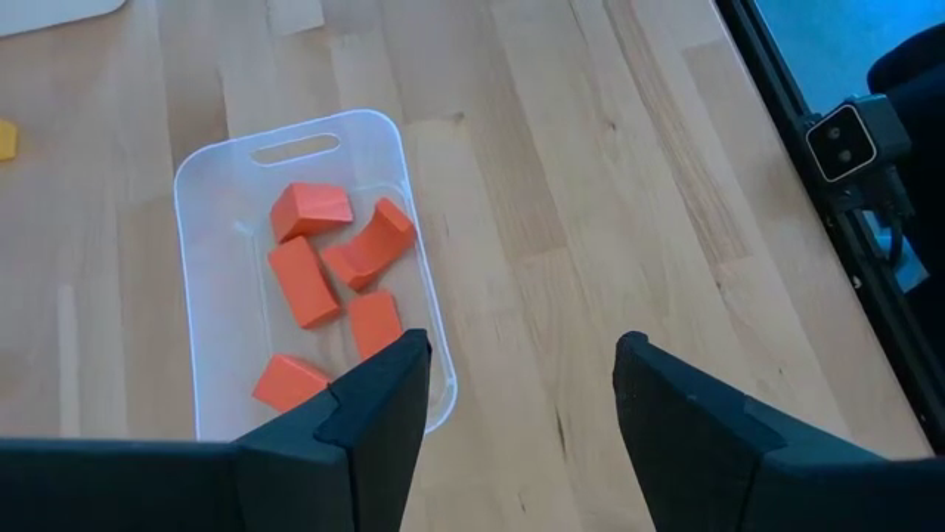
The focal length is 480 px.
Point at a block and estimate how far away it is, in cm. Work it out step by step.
Position in the image: (293, 259)
Opposite edges: (285, 244), (322, 322)
Size in the image = √((322 - 285)² + (322 - 244)²) = 86 px
Actual size ≈ 6.4 cm
Distance = focal length × actual size / size in the image = 480 × 6.4 / 86 = 35.7 cm
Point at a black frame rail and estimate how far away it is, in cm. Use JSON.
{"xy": [913, 361], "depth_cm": 32.7}
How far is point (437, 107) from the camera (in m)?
0.392
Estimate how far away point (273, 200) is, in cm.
35.6
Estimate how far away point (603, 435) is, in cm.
31.8
